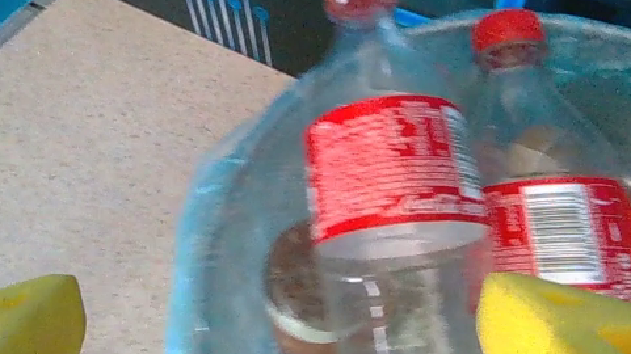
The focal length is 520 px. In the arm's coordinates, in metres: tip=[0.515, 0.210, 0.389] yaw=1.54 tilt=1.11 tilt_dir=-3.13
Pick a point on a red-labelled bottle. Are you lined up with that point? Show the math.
Red-labelled bottle: at (391, 182)
Where the gripper would land, going straight down: below the image
Offset right in the image: about 0.031 m
Offset up in the image: about 0.054 m
Image right, in the arm's axes = (cos(yaw), sin(yaw)) = (cos(1.54), sin(1.54)) = (0.031, 1.000)
Image up, in the arm's axes = (-sin(yaw), cos(yaw)) = (-1.000, 0.031)
Move = offset right * image right + offset up * image up = 0.031 * (0.031, 1.000) + 0.054 * (-1.000, 0.031) = (-0.053, 0.033) m
New position = tip + move = (0.515, 0.210) + (-0.053, 0.033) = (0.462, 0.243) m
Length of the move = sqrt((-0.053)^2 + 0.033^2) = 0.062 m
Lined up (within 0.02 m)? 0.062 >= 0.02, so no
